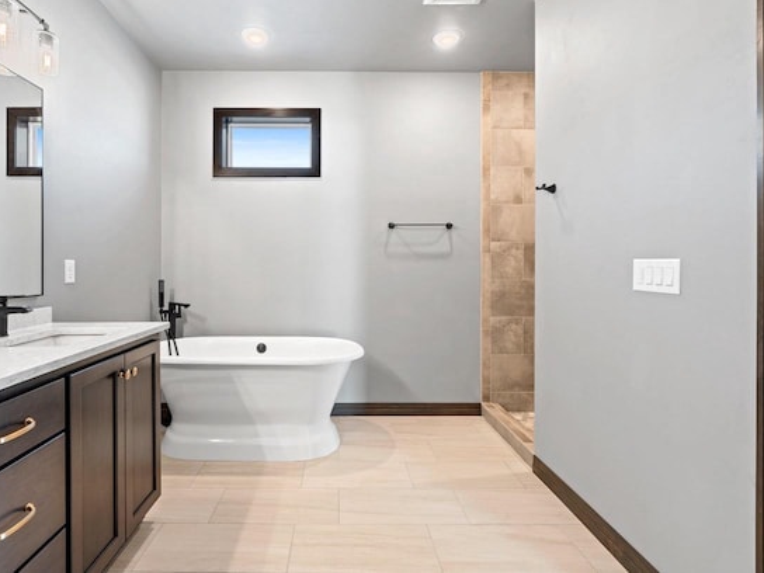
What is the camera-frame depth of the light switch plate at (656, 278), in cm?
169.1
